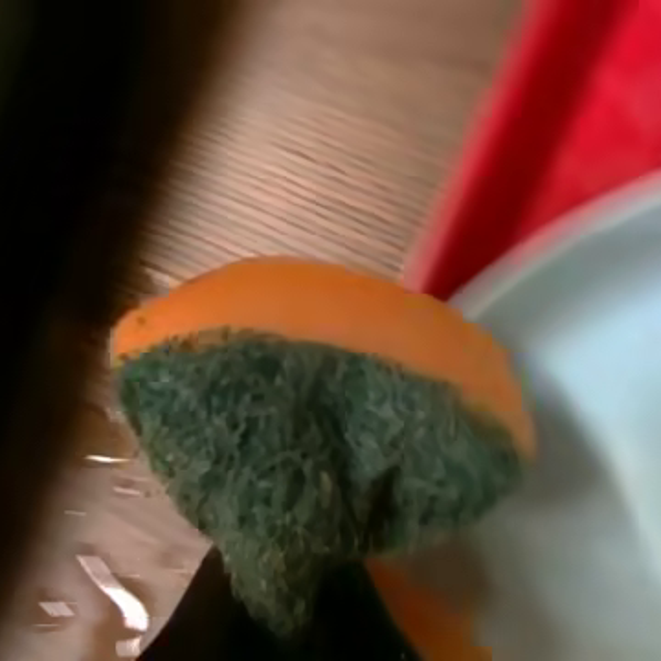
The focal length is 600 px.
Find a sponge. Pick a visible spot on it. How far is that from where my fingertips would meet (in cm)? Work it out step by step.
Where the fingertips would meet: at (281, 543), depth: about 9.5 cm
Sponge: at (320, 401), depth: about 6.8 cm
Ahead = object depth - fingertip depth = 6.8 - 9.5 = -2.7 cm
Right of the fingertips: about 0.5 cm
Down from the fingertips: about -2.6 cm
Straight-line distance = sqrt(ahead^2 + right^2 + down^2) = sqrt((-2.7)^2 + 0.5^2 + (-2.6)^2) = 3.8 cm
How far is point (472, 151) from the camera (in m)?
0.113
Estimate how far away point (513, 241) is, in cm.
11.6
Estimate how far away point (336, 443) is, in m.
0.069
